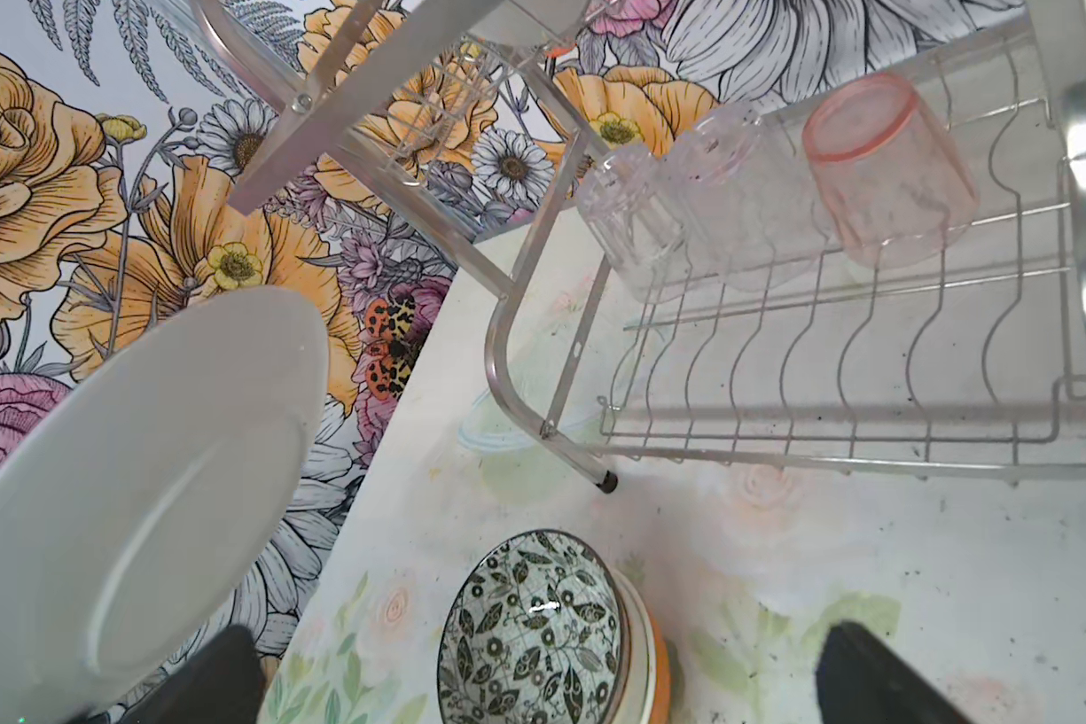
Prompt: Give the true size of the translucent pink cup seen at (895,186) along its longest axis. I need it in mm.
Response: about 97 mm

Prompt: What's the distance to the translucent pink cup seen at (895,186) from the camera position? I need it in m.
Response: about 0.302 m

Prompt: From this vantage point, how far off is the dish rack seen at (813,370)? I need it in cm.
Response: about 40.0 cm

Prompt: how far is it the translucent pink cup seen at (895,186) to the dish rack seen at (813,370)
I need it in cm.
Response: about 13.7 cm

